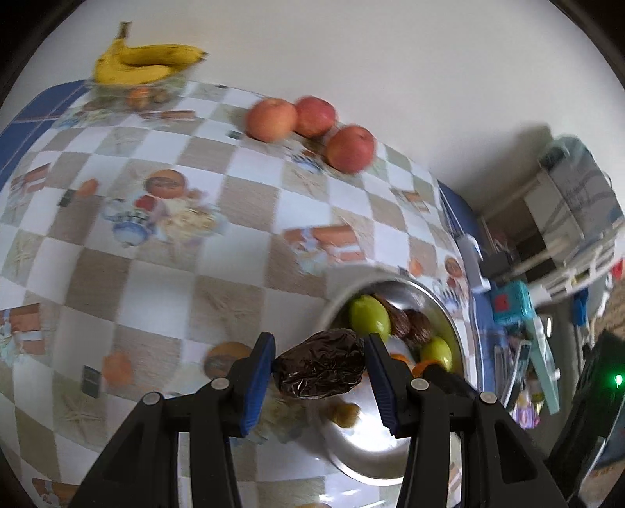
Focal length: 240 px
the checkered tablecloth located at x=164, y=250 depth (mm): 191
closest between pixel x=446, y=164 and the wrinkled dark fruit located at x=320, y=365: wrinkled dark fruit located at x=320, y=365
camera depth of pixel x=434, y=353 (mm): 249
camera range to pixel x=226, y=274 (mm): 211
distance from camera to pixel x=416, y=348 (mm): 277
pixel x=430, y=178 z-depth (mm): 469
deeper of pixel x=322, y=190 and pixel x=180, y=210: pixel x=322, y=190
